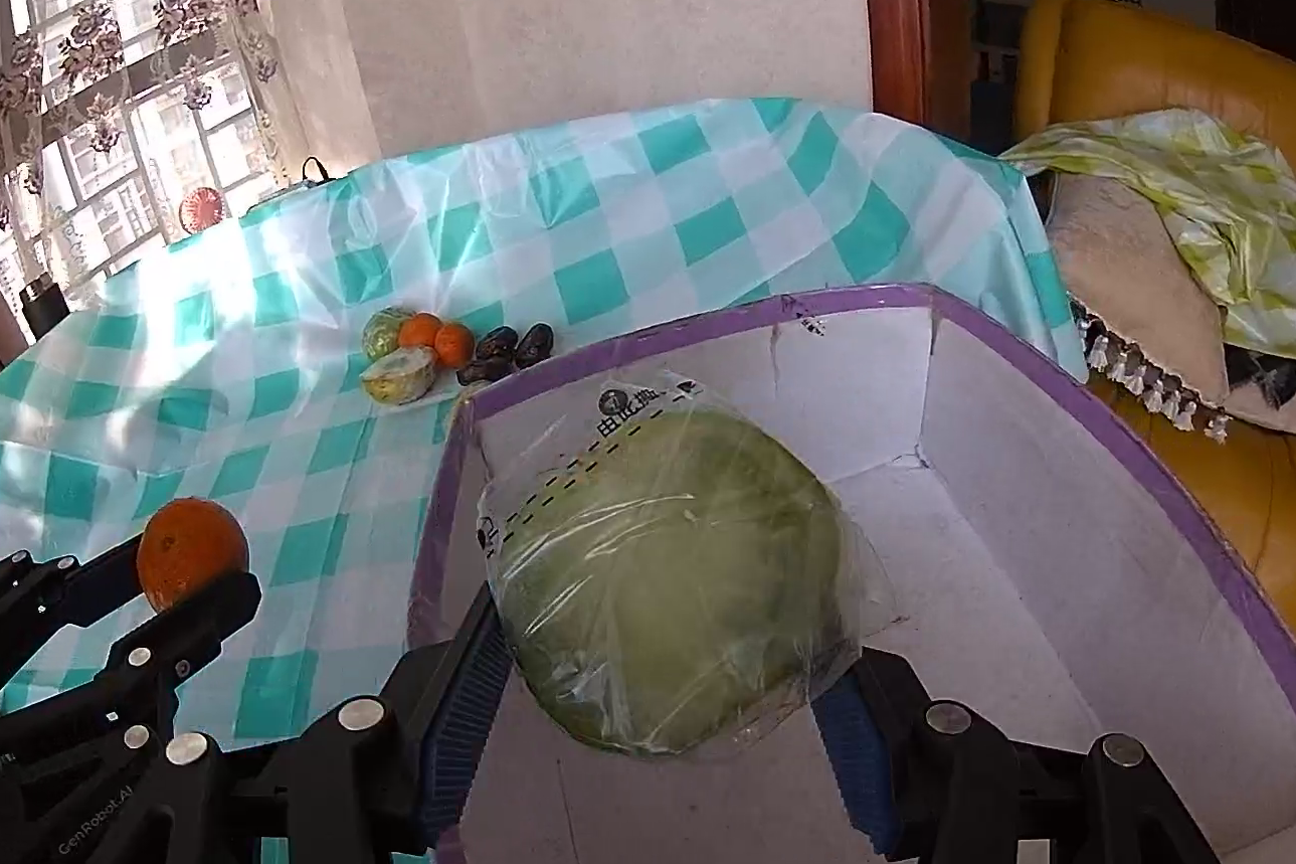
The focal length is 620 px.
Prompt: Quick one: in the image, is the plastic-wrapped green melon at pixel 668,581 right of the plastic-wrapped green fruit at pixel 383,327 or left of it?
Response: right

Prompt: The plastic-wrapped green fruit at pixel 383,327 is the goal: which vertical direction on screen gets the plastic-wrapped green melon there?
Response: up

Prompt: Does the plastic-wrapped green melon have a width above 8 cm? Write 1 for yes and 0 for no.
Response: 0

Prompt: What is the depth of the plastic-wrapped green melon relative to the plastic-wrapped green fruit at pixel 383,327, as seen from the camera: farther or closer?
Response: closer

